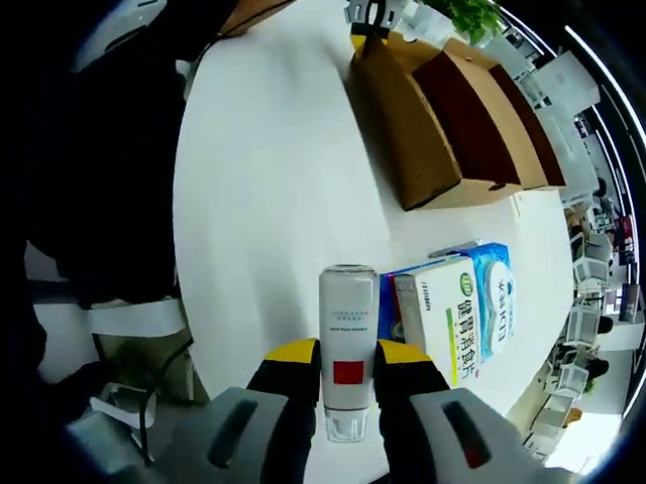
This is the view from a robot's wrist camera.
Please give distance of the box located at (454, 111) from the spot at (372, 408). roughly 0.455m
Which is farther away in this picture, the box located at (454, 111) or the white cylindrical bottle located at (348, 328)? the box
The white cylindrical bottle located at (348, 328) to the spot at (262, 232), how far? roughly 0.134m
